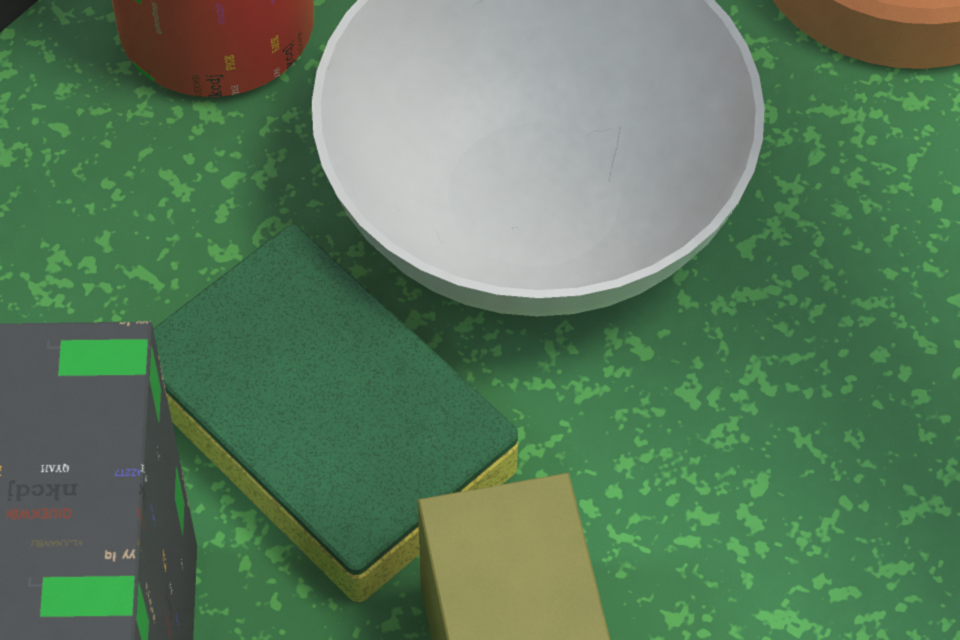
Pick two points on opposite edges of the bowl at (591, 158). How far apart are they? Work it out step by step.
Actual size ≈ 14.7 cm
Edge pixels: (320, 158), (757, 158)
Size in the image = 757 - 320 = 437 px
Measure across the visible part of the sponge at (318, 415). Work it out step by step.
Actual size ≈ 7.8 cm
Edge pixels: (243, 491), (407, 327)
Size in the image = √((407 - 243)² + (491 - 327)²) = 232 px
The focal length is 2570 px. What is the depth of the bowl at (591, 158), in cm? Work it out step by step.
Distance = focal length · actual size / size in the image = 2570 · 14.7 / 437 = 86.5 cm
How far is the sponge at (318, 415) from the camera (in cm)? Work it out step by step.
Distance = focal length · actual size / size in the image = 2570 · 7.8 / 232 = 86.4 cm
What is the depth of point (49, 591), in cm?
68.6
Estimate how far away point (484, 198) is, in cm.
92.3
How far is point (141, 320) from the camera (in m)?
0.90
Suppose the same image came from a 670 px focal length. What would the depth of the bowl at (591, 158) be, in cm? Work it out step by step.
Distance = focal length · actual size / size in the image = 670 · 14.7 / 437 = 22.5 cm
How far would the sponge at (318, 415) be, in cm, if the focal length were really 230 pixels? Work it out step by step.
Distance = focal length · actual size / size in the image = 230 · 7.8 / 232 = 7.7 cm
